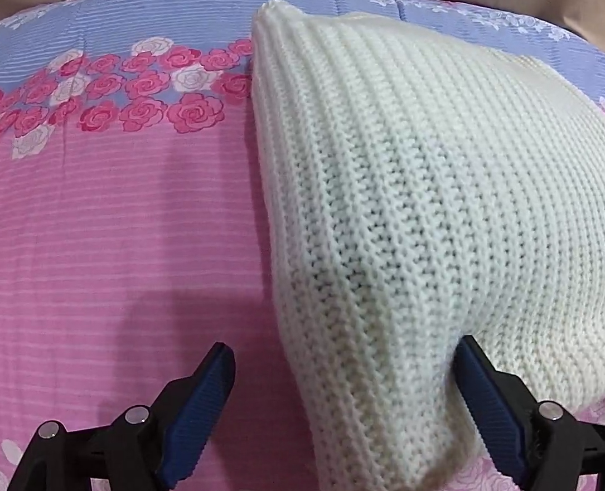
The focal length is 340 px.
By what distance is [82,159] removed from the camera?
176 millimetres

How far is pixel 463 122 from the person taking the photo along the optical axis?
4.50 inches

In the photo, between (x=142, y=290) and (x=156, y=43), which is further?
(x=156, y=43)

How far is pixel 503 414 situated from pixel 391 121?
96mm

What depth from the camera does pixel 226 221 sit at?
166 millimetres

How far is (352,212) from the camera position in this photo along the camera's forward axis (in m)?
0.102

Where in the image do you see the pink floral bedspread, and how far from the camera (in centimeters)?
(63, 235), 15.0 centimeters

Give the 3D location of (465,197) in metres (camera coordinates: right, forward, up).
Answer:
(0.052, 0.101, 0.016)

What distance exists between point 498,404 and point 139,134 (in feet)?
0.727

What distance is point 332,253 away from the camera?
10.3cm

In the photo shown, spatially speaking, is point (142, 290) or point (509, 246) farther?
point (142, 290)

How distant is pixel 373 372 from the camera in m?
0.093

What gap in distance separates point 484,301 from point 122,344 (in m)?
0.142

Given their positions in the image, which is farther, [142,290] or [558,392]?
[142,290]

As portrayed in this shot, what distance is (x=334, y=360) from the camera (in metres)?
0.099

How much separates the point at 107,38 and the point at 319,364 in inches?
12.90

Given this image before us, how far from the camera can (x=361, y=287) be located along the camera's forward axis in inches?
3.84

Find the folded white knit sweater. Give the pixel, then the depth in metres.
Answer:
(442, 202), 0.099 metres

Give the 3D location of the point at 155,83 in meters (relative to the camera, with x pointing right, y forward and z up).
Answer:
(-0.110, 0.216, 0.117)
